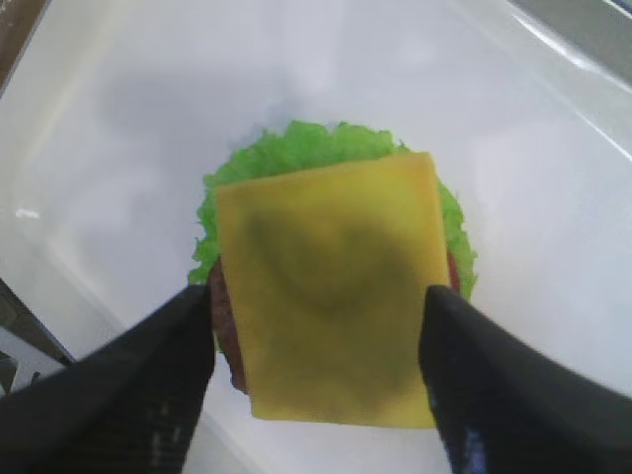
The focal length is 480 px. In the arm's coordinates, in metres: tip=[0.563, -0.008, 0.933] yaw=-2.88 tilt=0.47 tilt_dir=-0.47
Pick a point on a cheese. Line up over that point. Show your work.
Cheese: at (336, 286)
Going straight down, the gripper lands at: (363, 287)
Offset right in the picture ≈ -0.010 m
Offset up in the picture ≈ -0.002 m
Picture right, in the arm's axes = (cos(yaw), sin(yaw)) = (cos(-2.88), sin(-2.88)) = (-0.966, -0.259)
Picture up, in the arm's axes = (-sin(yaw), cos(yaw)) = (0.259, -0.966)
Move = offset right · picture right + offset up · picture up = -0.010 · (-0.966, -0.259) + (-0.002) · (0.259, -0.966) = (0.009, 0.005) m
Goal = tip + move = (0.563, -0.008) + (0.009, 0.005) = (0.572, -0.003) m
Length of the move = √(0.009² + 0.005²) = 0.010 m
Already lined up (within 0.02 m)? 0.010 < 0.02, so yes
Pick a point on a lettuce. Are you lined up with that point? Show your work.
Lettuce: at (325, 138)
Going straight down, the gripper lands at: (363, 287)
Offset right in the picture ≈ -0.023 m
Offset up in the picture ≈ 0.053 m
Picture right, in the arm's axes = (cos(yaw), sin(yaw)) = (cos(-2.88), sin(-2.88)) = (-0.966, -0.259)
Picture up, in the arm's axes = (-sin(yaw), cos(yaw)) = (0.259, -0.966)
Move = offset right · picture right + offset up · picture up = -0.023 · (-0.966, -0.259) + 0.053 · (0.259, -0.966) = (0.036, -0.045) m
Goal = tip + move = (0.563, -0.008) + (0.036, -0.045) = (0.599, -0.053) m
Length of the move = √(0.036² + (-0.045)²) = 0.058 m
Lined up (within 0.02 m)? 0.058 ≥ 0.02, so no
